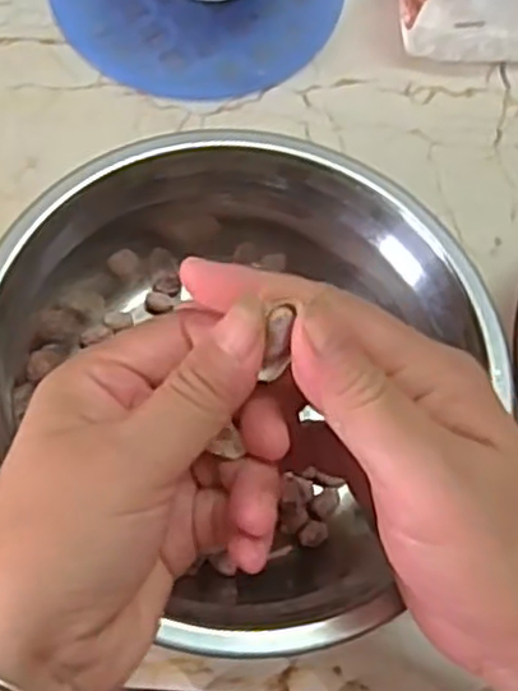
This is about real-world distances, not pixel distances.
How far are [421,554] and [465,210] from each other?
0.231 m

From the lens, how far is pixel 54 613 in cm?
20.2

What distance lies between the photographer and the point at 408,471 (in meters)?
0.217

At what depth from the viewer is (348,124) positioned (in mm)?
419

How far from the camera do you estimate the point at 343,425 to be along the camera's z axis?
223 millimetres

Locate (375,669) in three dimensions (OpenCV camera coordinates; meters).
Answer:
(0.044, 0.125, 0.328)

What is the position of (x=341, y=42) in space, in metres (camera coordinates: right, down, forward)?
(0.041, -0.156, 0.438)

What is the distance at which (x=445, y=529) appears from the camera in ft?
0.710

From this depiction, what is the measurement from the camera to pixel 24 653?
0.201 metres

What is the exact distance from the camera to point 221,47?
425 mm

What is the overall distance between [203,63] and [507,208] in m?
0.165

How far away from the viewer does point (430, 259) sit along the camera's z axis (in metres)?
0.331

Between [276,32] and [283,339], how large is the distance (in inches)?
10.17

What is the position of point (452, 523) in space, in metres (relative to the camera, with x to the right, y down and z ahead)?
(0.047, 0.044, 0.216)

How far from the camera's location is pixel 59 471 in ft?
0.682

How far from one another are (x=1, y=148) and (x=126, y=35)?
0.297ft
